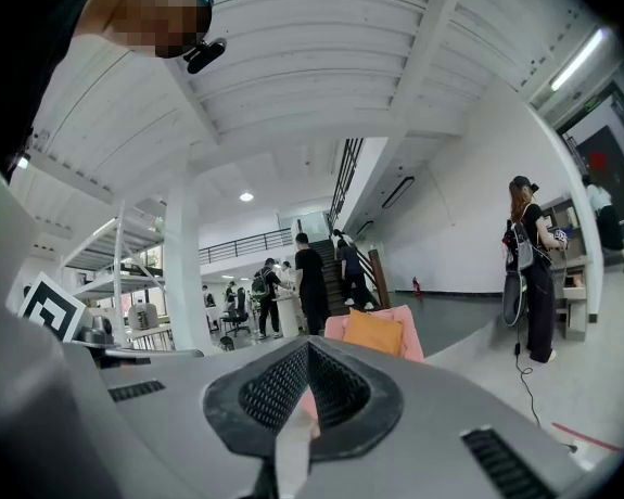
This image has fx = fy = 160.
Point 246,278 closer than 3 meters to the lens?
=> No.
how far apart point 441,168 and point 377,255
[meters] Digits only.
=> 2.01
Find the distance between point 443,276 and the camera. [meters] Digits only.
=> 2.74
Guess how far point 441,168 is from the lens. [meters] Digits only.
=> 2.30
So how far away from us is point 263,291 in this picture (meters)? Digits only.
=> 2.92
